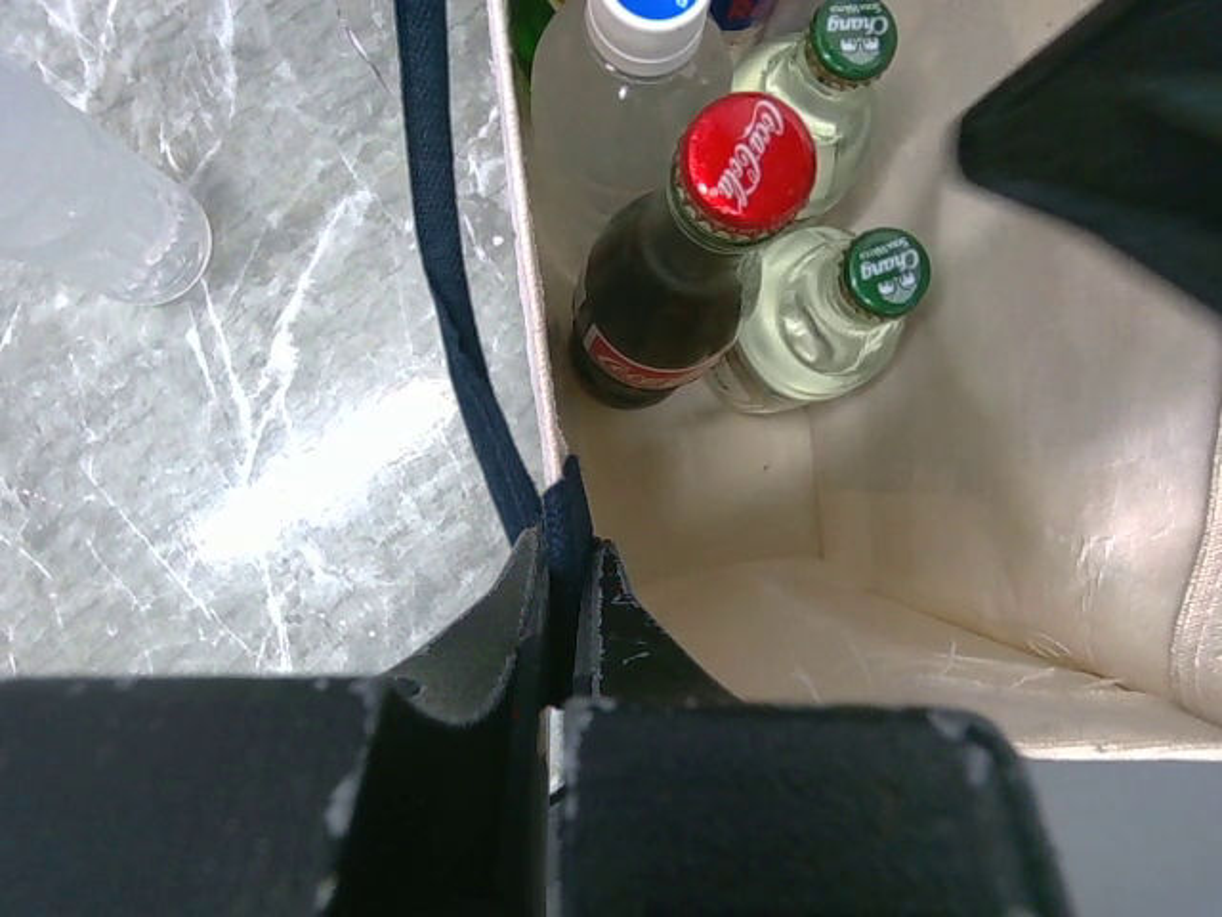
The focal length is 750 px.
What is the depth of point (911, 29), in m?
0.273
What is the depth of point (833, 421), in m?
0.353
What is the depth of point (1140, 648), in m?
0.176
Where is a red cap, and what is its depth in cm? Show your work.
Location: (745, 167)
Opposite edges: (702, 219), (792, 110)
Size in the image = sqrt((792 - 702)^2 + (219 - 110)^2) = 141 px
True size: about 2.7 cm
Distance from the camera = focal length * true size / size in the image = 750 * 2.7 / 141 = 14.4 cm
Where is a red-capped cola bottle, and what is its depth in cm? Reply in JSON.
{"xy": [659, 291], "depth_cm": 19.4}
